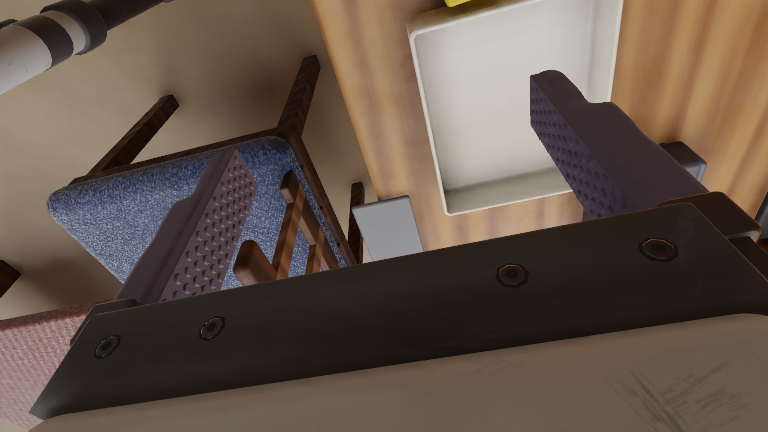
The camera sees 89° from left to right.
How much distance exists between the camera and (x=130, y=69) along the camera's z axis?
1133 mm

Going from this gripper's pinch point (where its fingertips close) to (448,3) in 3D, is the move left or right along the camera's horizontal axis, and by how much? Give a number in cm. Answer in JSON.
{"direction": "right", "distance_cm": 5.5}

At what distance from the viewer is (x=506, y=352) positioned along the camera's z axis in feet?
0.17

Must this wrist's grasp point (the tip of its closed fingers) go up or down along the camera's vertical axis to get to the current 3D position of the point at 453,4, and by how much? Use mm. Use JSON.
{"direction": "up", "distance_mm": 146}

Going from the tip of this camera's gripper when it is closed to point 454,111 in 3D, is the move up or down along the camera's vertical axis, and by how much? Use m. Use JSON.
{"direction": "up", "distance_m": 0.086}

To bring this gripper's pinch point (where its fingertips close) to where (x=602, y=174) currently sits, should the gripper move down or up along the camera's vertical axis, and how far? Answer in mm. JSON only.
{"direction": "down", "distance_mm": 21}

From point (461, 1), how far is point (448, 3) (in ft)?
0.04

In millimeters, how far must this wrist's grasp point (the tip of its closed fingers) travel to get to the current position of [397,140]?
321

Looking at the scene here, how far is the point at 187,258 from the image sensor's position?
0.11m

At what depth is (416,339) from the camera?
0.182ft

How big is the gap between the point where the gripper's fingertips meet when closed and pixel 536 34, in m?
0.32

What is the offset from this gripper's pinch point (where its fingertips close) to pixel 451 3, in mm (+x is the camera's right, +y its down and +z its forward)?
(57, -146, 175)

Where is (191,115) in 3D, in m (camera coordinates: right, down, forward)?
(-0.605, -0.316, 1.230)

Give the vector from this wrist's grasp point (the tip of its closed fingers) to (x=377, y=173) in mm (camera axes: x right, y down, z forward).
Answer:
(-7, -23, 346)

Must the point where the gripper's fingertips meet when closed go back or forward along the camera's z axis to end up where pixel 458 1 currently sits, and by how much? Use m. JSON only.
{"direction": "forward", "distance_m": 0.175}

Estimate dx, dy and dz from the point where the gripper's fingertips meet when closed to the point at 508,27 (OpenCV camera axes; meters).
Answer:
(0.122, -0.153, 0.232)

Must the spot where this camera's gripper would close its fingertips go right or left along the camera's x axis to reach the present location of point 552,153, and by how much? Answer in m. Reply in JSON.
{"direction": "right", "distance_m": 0.055}

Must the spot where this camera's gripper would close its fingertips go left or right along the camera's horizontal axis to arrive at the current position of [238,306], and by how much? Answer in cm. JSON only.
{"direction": "left", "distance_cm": 2.5}
